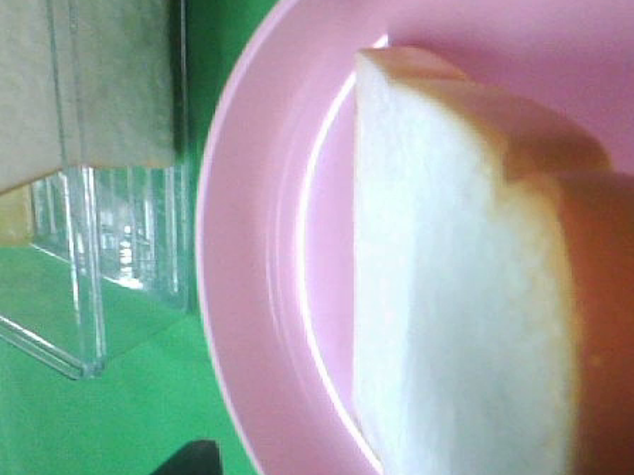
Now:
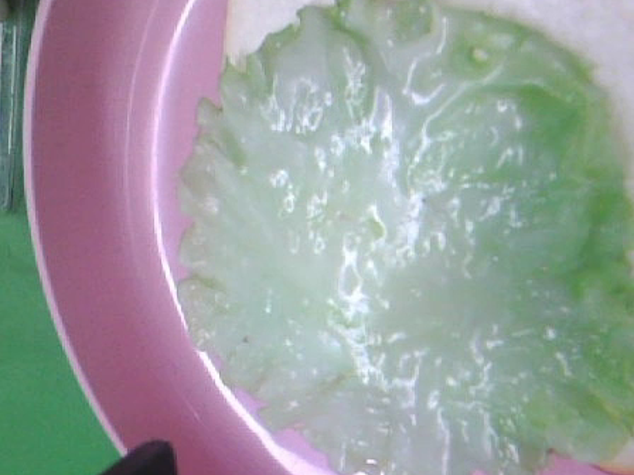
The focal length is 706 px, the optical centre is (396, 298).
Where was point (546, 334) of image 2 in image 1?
out of view
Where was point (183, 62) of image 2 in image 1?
[317, 190]
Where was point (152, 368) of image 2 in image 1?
[311, 447]
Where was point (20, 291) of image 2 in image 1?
[201, 378]
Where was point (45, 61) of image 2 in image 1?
[210, 207]
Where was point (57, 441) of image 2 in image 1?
out of view
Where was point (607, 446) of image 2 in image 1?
out of view
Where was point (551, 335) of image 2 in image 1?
out of view
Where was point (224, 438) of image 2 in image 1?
out of view
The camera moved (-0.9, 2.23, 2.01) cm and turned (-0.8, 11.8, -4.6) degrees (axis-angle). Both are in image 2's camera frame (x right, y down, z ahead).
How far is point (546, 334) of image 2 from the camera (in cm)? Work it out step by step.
In image 1: out of view, so can't triangulate
Estimated depth: about 14.6 cm
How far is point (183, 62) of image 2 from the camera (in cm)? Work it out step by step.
In image 1: (317, 190)
Lens distortion: small
With the camera's turn undone = (317, 190) rotated by (0.8, -11.8, 4.6) degrees = (174, 162)
Shift in y = 162 - 62 = 100 px
Pixels from centre = 162 - 298 = -136 px
Depth = (focal length * move down - pixels from centre * move ahead) / shift = (706 * 2.23 - (-136) * 2.01) / 100 = (1574.38 - (-273.36)) / 100 = 1847.74 / 100 = 18.5 cm
